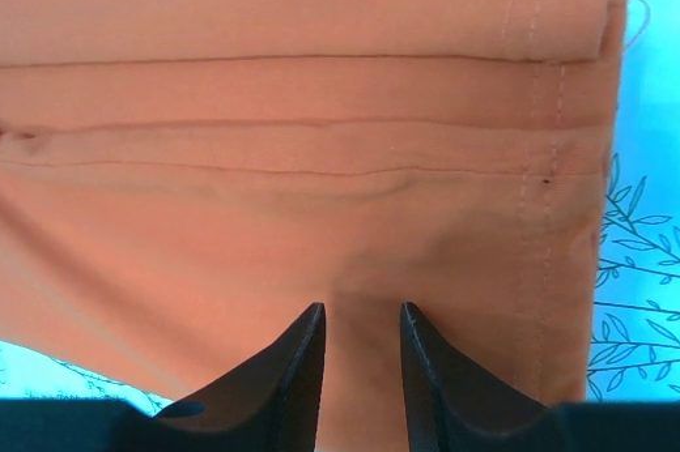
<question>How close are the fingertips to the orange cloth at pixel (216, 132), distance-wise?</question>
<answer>Around 73 mm, I'd say.</answer>
